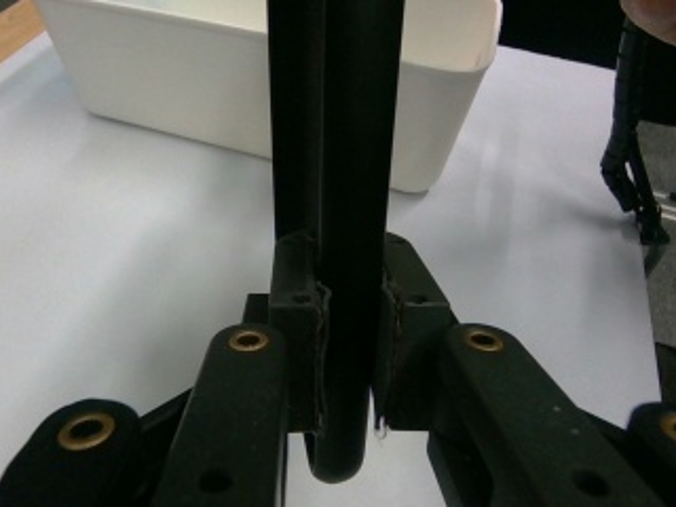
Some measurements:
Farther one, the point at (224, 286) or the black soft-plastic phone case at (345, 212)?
The point at (224, 286) lies farther out.
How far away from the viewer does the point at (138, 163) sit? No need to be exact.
12 inches.
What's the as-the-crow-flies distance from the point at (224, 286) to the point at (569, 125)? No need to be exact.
Approximately 12 inches.
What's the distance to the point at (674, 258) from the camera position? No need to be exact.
I'd say 46 inches.
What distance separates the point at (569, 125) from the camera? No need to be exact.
Close to 15 inches.
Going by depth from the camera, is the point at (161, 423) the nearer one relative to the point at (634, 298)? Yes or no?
yes
